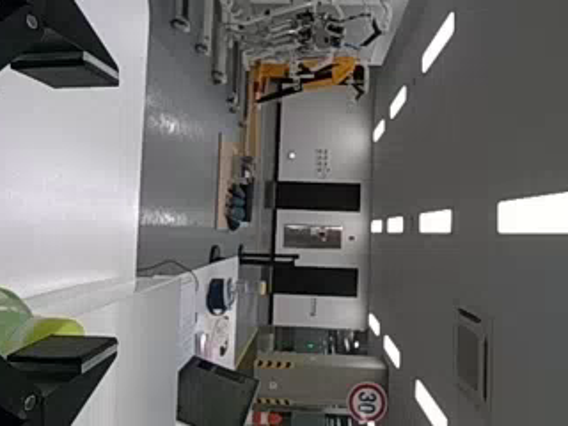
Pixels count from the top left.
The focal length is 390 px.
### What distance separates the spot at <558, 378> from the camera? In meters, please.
approximately 1.96 metres

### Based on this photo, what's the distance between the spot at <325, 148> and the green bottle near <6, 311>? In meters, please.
approximately 6.47 metres

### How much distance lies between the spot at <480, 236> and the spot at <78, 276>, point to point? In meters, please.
approximately 2.95 metres

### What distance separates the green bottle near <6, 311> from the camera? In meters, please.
approximately 0.18 metres

